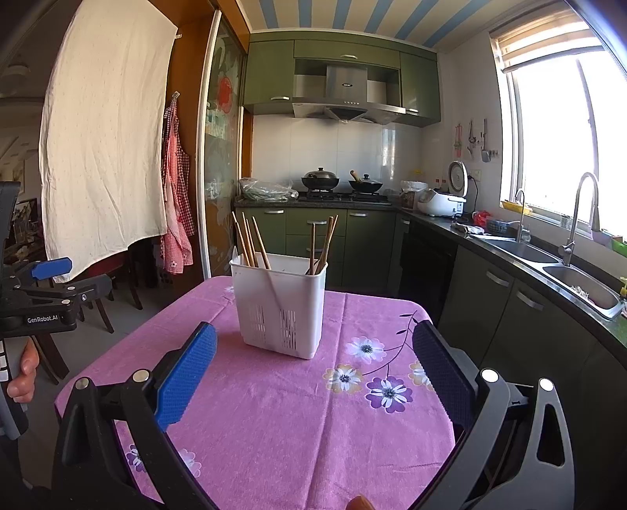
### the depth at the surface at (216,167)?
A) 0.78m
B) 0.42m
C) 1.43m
C)

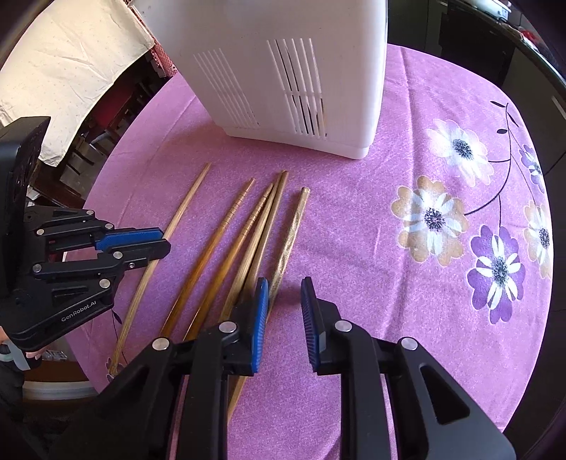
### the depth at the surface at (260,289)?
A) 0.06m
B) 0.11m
B)

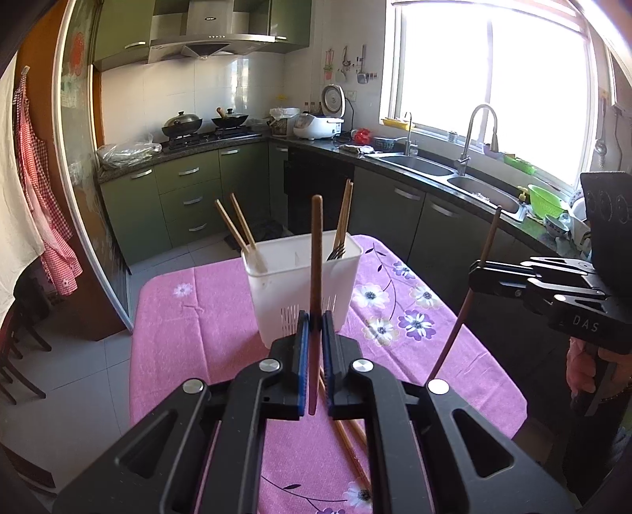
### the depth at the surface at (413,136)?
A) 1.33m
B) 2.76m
A)

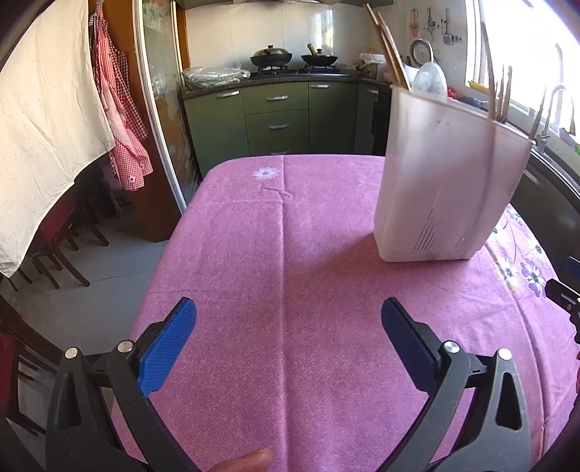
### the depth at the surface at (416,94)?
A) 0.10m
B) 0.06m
A)

